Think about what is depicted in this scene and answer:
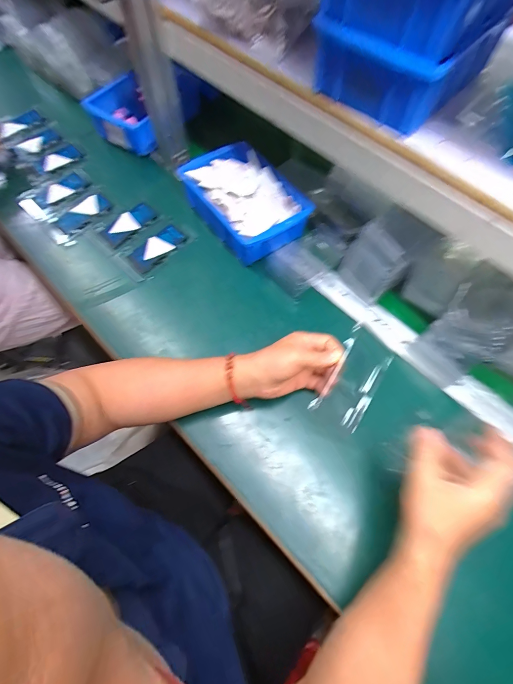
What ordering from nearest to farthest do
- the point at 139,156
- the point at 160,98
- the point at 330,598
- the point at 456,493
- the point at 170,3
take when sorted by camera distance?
the point at 456,493
the point at 330,598
the point at 170,3
the point at 160,98
the point at 139,156

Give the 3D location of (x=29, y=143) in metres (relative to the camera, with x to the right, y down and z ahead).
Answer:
(-0.463, -0.404, 0.673)

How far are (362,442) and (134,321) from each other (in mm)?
370

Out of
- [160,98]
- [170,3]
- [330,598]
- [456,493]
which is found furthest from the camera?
[160,98]

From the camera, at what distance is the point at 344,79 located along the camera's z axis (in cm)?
32.7

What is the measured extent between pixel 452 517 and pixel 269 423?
221 millimetres

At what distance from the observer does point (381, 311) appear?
20.24 inches

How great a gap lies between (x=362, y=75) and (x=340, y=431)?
394 mm

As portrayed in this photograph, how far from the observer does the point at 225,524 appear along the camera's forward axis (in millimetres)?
557

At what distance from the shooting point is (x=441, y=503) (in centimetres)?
30.1

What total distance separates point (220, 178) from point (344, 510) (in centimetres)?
51.4

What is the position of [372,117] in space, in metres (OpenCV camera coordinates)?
(0.117, -0.228, 0.335)

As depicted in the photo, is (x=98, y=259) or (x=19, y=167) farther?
(x=19, y=167)

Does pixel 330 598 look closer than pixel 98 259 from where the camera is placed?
Yes

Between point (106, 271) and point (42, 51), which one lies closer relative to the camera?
point (106, 271)

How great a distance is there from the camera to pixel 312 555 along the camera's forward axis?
1.249ft

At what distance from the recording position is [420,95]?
0.952 ft

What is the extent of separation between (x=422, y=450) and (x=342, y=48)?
0.388 m

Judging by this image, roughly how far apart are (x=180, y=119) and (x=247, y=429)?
21.61 inches

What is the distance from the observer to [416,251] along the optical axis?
0.454m

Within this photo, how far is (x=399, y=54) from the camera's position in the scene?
28.2 centimetres

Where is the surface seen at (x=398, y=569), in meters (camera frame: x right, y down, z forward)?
(0.133, 0.213, 0.310)

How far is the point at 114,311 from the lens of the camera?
20.23 inches
